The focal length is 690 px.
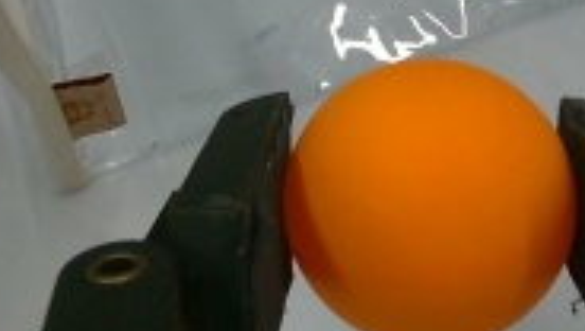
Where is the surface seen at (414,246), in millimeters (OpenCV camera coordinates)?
(14, 9, 80)

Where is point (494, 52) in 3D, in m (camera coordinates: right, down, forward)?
(0.083, -0.046, 0.273)

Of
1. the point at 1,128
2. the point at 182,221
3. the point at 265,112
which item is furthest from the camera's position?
the point at 1,128

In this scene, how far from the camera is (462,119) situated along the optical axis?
84mm

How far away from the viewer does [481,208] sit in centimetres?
7.9

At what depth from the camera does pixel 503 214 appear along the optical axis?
8.0 centimetres

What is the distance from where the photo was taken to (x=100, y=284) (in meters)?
0.070

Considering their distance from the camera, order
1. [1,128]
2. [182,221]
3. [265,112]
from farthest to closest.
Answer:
[1,128] → [265,112] → [182,221]

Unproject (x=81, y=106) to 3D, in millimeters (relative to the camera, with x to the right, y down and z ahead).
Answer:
(-63, -18, 217)

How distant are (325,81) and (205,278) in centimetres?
20.2

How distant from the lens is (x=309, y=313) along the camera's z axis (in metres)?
0.234

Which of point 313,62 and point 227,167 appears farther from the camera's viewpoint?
point 313,62

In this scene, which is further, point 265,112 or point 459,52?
point 459,52

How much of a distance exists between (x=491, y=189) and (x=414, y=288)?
0.015 m

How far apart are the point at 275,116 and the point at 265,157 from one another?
0.040 feet

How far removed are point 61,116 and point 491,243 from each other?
0.164 m

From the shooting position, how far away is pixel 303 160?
0.294ft

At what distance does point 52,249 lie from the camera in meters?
0.247

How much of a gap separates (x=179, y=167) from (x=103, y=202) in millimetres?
29

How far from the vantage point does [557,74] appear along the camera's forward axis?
0.268 meters

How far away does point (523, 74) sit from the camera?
26.9 cm

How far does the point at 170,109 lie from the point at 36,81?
7.7 centimetres

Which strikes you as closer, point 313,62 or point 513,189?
point 513,189
